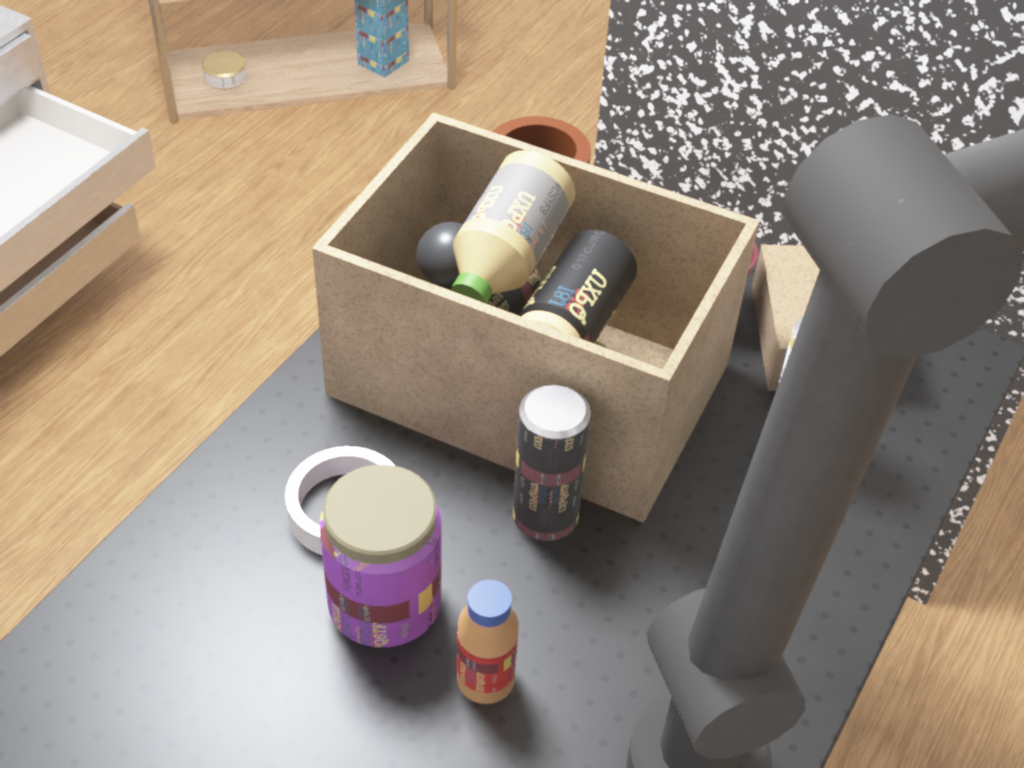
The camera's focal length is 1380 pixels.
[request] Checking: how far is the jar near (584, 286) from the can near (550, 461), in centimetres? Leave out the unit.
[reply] 15.7
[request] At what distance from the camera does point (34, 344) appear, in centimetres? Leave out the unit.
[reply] 221.2
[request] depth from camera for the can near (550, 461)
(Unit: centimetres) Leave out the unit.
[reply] 102.8
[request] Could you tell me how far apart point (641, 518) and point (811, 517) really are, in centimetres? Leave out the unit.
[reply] 40.8
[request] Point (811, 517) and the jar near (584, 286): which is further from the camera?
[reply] jar near (584, 286)
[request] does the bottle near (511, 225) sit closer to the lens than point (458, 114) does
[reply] yes
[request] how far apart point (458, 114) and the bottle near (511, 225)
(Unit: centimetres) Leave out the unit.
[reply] 163.2
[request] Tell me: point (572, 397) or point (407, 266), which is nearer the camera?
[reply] point (572, 397)
